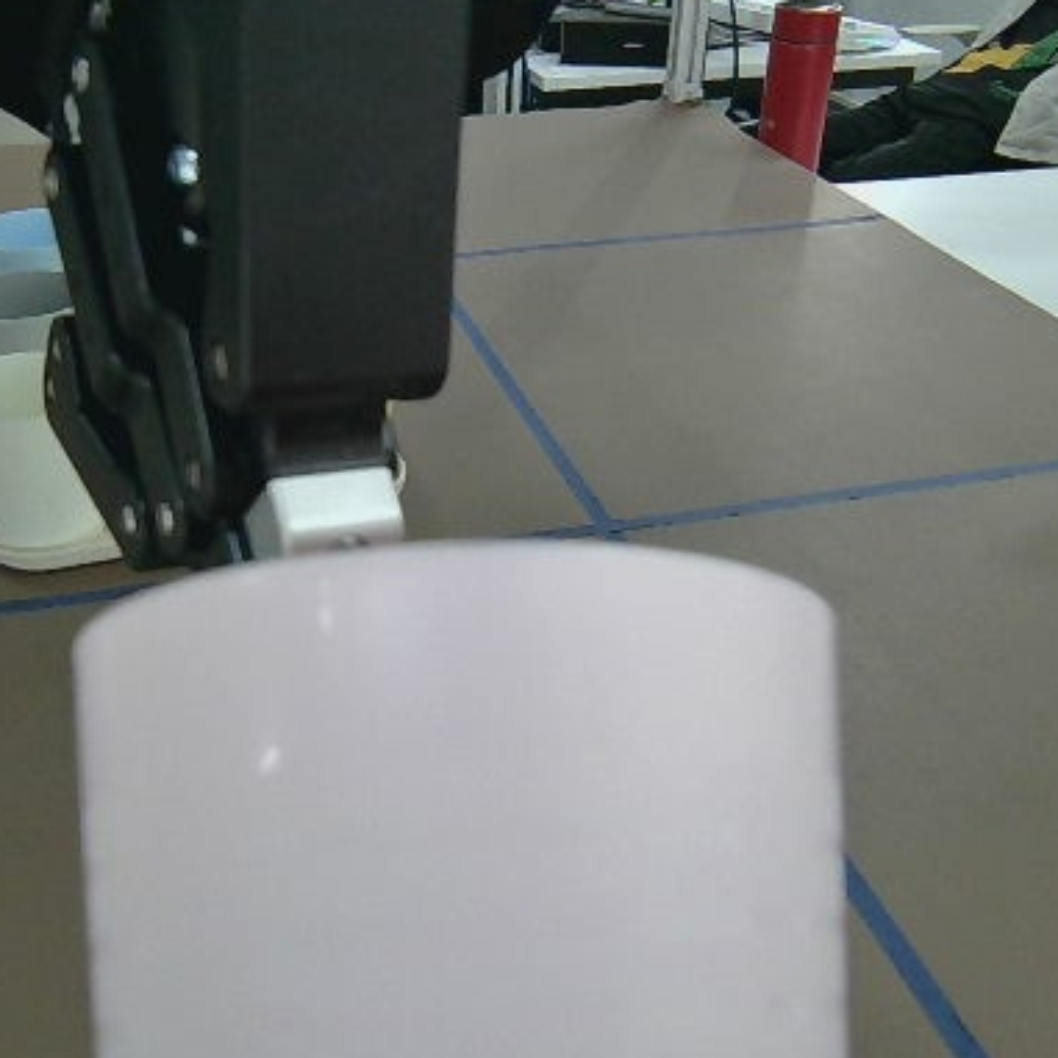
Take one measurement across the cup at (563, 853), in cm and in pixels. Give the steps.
Actual span ≈ 8.2 cm
Opposite edges: (86, 864), (838, 847)
Span in pixels = sqrt((838 - 86)^2 + (864 - 847)^2) = 752 px
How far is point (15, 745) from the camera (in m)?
0.516
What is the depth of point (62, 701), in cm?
54.0
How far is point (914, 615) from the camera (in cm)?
59.3
